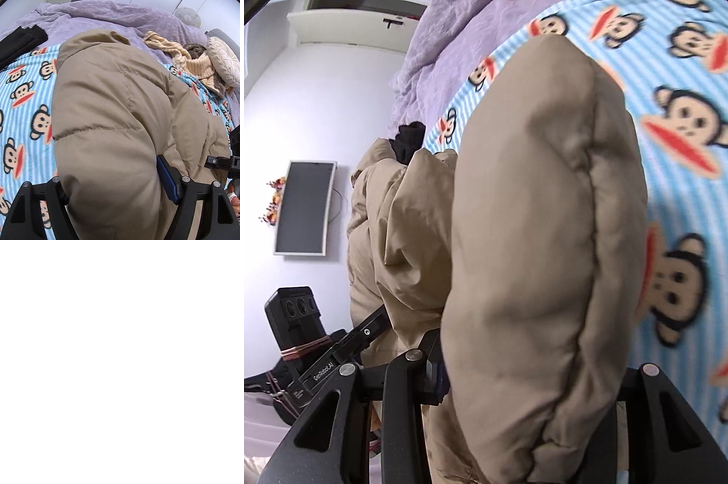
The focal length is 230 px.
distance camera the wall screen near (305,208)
That's 1261 mm.

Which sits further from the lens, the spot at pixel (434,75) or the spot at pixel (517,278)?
That would be the spot at pixel (434,75).

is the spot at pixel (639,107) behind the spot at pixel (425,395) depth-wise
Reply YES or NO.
YES

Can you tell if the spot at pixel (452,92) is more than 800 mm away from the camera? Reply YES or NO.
NO

